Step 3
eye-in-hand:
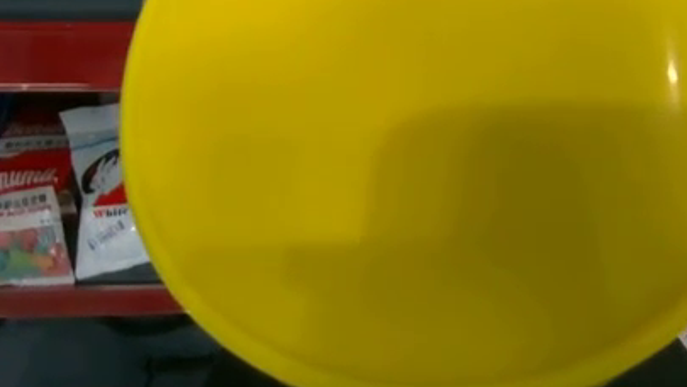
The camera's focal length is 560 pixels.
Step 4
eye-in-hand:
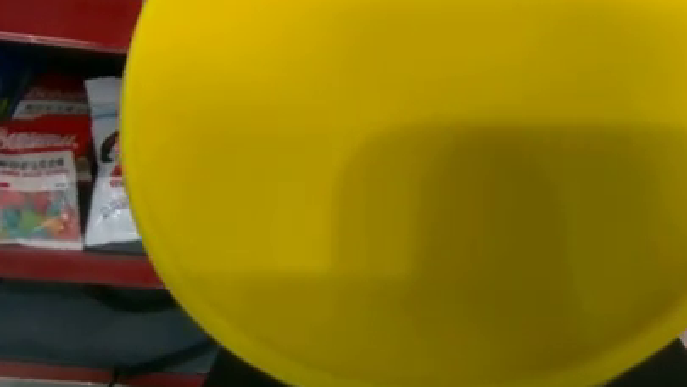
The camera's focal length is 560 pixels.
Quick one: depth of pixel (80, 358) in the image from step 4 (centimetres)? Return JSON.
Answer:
{"answer_cm": 102.6}
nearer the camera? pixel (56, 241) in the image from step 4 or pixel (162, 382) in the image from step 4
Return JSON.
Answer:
{"answer": "pixel (56, 241) in the image from step 4"}
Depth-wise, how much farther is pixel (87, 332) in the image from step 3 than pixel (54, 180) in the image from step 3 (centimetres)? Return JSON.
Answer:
{"answer_cm": 33.6}
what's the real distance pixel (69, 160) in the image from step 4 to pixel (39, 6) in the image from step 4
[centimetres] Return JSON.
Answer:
{"answer_cm": 42.8}
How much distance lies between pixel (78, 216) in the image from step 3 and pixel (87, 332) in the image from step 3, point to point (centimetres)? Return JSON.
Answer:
{"answer_cm": 43.4}
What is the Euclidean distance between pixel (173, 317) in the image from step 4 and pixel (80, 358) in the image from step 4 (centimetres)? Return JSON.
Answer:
{"answer_cm": 17.0}
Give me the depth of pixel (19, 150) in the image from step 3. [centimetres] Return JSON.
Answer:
{"answer_cm": 76.2}
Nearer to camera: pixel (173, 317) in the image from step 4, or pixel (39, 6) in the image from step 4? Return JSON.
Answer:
{"answer": "pixel (39, 6) in the image from step 4"}
